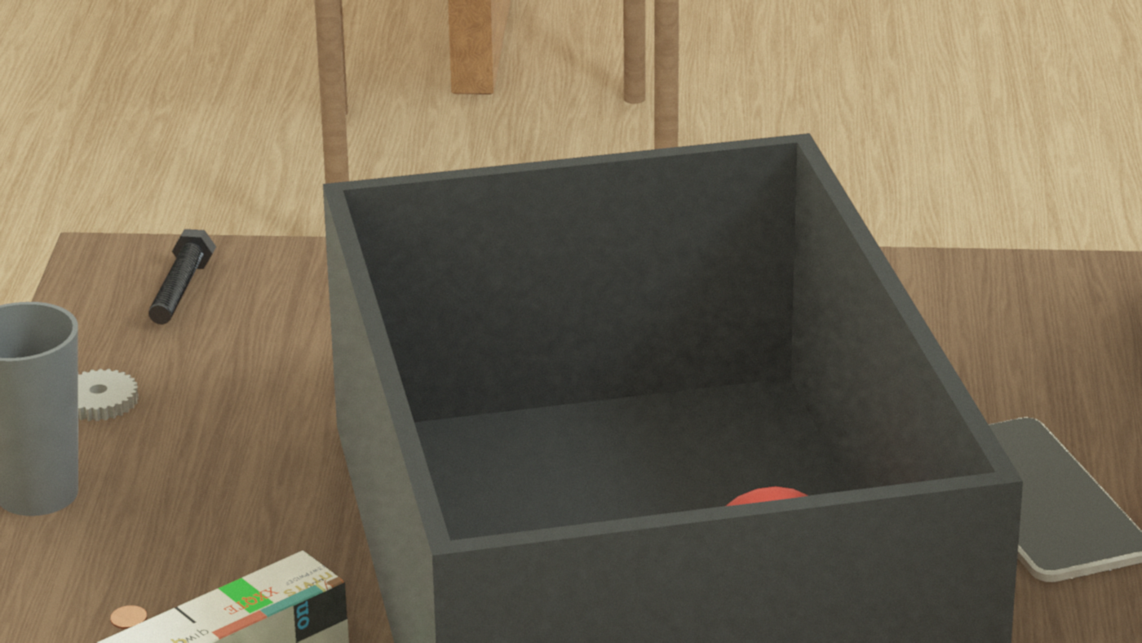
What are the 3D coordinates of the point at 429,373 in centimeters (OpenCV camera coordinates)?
(-8.7, 3.2, 190.0)

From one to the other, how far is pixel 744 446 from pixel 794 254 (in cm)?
12.5

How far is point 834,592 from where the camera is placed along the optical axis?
155.3 centimetres

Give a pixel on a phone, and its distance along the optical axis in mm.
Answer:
(1064,509), 1812 mm

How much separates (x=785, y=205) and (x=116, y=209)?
75.93 inches

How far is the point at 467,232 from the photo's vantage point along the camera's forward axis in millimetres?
1856

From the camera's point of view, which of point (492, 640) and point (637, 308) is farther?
point (637, 308)

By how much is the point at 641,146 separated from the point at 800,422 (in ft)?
6.350

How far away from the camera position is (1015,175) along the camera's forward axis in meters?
3.745

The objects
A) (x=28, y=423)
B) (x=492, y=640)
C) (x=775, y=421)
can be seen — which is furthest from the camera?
(x=775, y=421)

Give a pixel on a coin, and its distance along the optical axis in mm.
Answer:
[128,617], 1740 mm

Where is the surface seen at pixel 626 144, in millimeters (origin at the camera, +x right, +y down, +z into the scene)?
(68, -220, 3828)

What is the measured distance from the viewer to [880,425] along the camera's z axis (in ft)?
5.763

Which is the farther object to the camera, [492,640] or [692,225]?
[692,225]

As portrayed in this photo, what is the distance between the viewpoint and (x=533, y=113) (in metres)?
3.907

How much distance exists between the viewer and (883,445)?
175.4 cm

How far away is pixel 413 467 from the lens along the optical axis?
1561 millimetres

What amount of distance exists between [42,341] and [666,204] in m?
0.384

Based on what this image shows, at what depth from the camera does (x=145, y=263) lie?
2.102 metres
